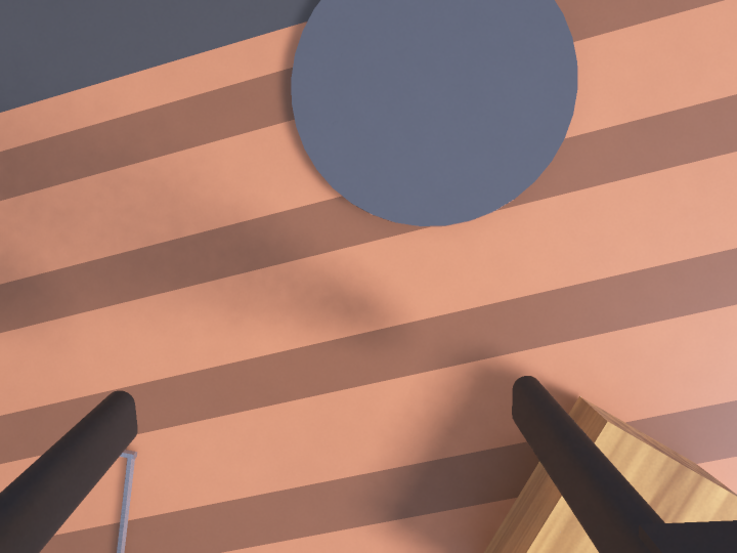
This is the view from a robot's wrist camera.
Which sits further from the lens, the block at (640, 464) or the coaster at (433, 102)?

coaster

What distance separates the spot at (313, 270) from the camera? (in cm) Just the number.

20.5

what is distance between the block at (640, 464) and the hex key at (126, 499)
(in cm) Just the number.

17.7

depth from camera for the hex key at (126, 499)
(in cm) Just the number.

21.1

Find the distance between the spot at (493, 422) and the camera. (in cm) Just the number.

19.8

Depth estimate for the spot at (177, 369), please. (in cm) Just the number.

21.1

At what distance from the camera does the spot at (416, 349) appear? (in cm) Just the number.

20.1

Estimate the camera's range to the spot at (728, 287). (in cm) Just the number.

18.8

